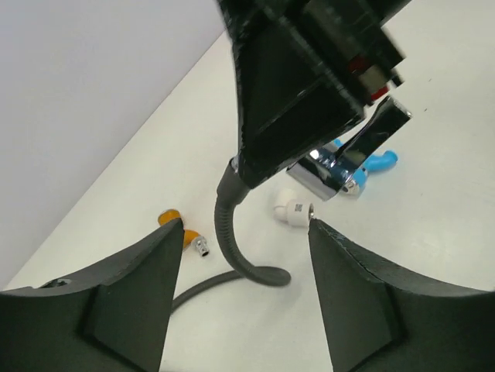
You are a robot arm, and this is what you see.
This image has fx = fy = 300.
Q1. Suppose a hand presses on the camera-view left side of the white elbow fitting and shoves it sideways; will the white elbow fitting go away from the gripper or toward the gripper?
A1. away from the gripper

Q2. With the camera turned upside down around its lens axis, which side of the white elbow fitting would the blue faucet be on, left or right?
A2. left

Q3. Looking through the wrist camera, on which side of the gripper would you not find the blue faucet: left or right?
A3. left

